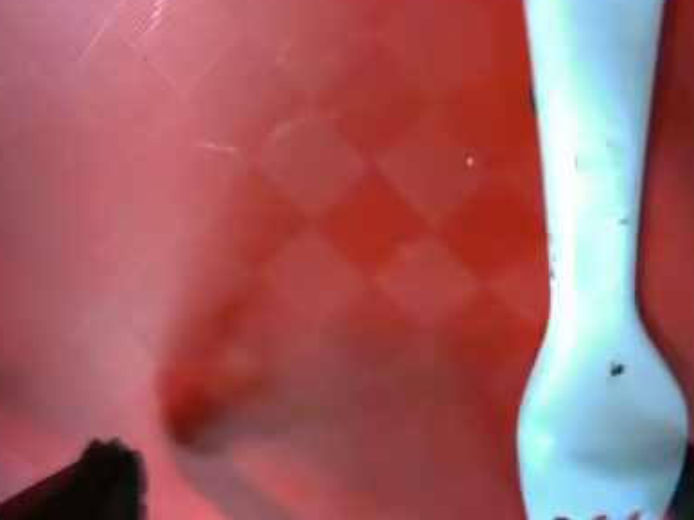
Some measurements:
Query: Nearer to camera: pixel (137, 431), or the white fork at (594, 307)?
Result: the white fork at (594, 307)
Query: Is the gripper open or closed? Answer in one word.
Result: open
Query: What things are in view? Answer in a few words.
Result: white fork, shiny red checkered surface, dark gripper tips
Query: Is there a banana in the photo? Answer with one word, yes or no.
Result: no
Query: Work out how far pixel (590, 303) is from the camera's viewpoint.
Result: 8.1 centimeters
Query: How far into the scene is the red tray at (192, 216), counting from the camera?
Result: 9.0 centimeters
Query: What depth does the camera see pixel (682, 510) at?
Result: 8.6 centimeters
